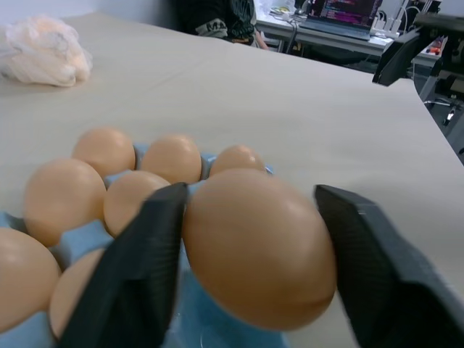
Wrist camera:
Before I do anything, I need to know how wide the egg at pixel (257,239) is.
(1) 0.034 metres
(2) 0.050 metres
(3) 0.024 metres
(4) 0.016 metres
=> 2
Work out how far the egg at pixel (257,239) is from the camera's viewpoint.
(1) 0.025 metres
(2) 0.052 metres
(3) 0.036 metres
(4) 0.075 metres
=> 4
